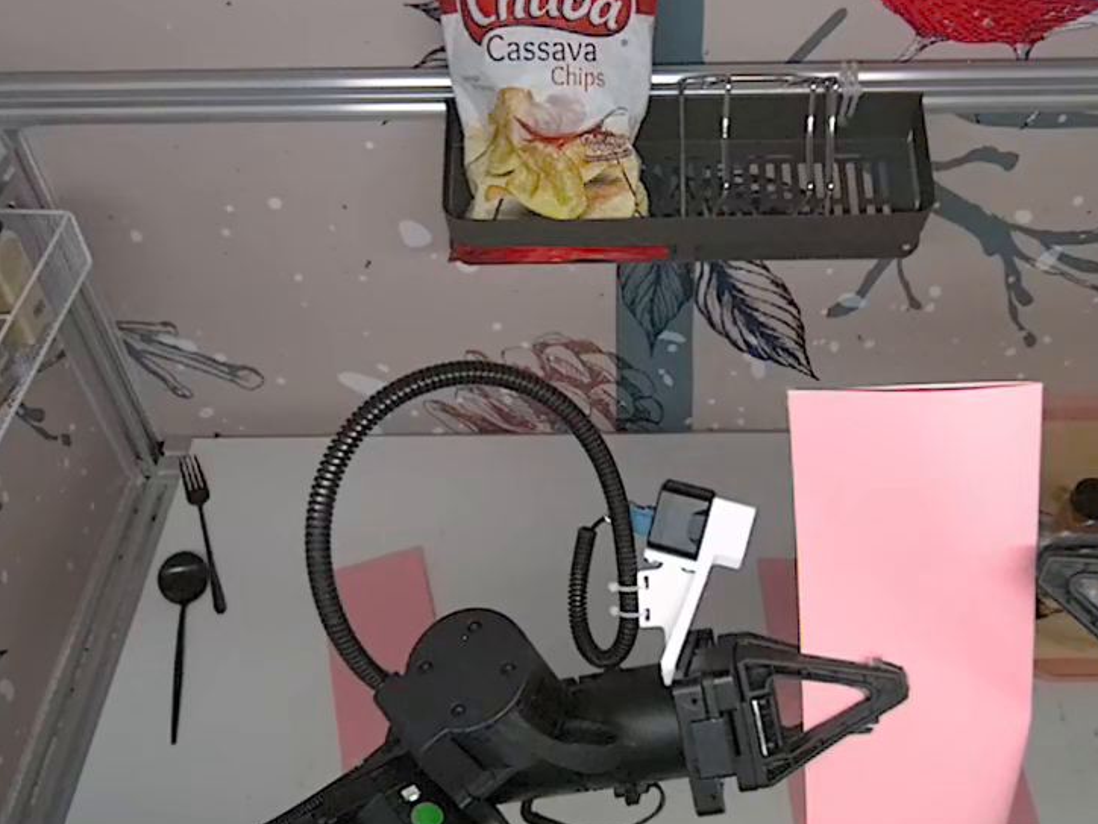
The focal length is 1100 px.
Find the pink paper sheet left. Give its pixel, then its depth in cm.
(375, 601), 110.3 cm
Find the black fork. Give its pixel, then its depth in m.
(199, 490), 1.194 m
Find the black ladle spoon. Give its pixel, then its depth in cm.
(184, 578), 110.9 cm
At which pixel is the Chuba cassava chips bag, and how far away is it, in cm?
(549, 20), 83.2 cm
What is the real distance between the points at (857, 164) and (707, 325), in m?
0.276
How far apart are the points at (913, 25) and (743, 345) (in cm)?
36.6
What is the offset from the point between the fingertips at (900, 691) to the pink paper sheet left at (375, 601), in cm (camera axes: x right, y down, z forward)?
-37.4, -0.4, 58.2
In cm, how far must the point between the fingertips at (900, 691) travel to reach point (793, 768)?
6.2
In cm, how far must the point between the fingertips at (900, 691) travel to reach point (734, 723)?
8.1
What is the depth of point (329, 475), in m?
0.433
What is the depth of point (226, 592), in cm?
110.9
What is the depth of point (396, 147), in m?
1.027
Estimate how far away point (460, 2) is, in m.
0.842
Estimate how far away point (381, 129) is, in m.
1.009
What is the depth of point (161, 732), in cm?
100.0
